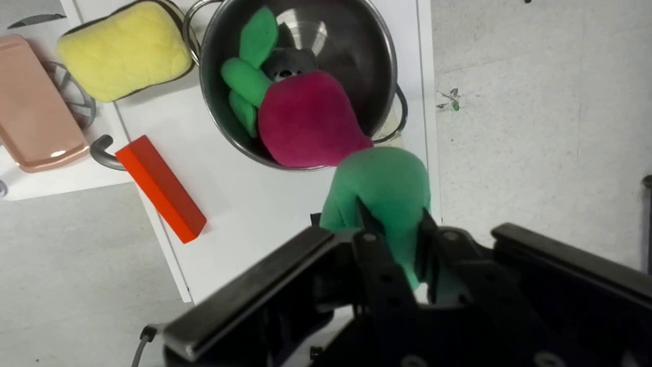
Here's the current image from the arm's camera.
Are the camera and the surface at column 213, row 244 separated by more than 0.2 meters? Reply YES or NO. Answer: YES.
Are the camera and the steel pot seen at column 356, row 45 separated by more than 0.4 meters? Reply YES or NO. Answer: NO.
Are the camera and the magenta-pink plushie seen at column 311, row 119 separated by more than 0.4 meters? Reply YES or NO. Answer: NO.
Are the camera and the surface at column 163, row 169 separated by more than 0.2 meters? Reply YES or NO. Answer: YES.
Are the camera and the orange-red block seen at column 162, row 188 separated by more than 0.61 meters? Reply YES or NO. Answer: NO.
